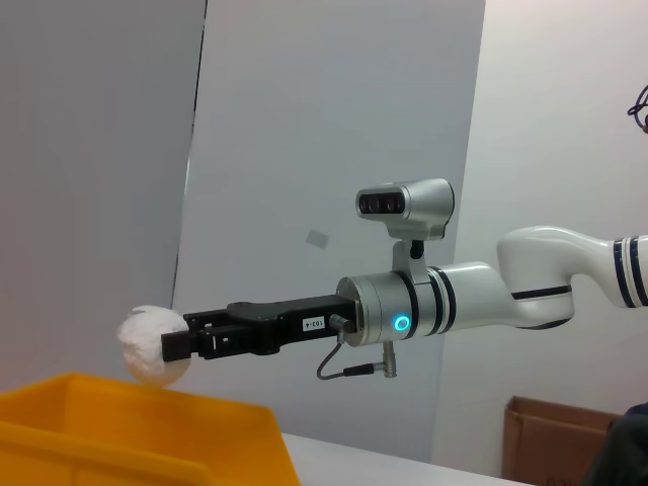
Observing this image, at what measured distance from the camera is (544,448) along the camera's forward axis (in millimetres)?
2338

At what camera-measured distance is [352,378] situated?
901 mm

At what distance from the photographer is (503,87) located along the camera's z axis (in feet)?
8.144

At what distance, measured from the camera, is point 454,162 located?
900mm

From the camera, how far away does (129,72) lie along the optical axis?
28.43 inches

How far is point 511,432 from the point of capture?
2.431 m

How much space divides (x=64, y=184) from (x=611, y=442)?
186.6cm

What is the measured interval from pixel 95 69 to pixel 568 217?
2224mm

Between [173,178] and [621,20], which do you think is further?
[621,20]

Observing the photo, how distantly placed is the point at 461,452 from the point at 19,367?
240.0 cm

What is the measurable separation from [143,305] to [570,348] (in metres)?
2.305

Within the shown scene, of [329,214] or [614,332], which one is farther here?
[614,332]

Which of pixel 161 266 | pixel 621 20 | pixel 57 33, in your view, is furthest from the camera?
pixel 621 20

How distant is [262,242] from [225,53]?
10.89 inches

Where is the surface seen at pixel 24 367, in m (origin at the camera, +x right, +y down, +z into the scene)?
(-0.281, 0.117, 0.600)

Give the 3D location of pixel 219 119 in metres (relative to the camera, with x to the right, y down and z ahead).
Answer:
(-0.141, -0.182, 0.889)

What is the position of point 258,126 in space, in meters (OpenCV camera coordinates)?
(-0.084, -0.174, 0.891)

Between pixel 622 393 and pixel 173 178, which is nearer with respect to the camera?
pixel 173 178

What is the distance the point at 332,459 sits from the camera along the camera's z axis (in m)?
0.750

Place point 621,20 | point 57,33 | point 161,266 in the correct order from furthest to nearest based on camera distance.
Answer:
point 621,20 → point 161,266 → point 57,33

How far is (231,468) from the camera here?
0.499m

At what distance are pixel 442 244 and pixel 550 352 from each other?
2.003 meters

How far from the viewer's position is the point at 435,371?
2.965 ft
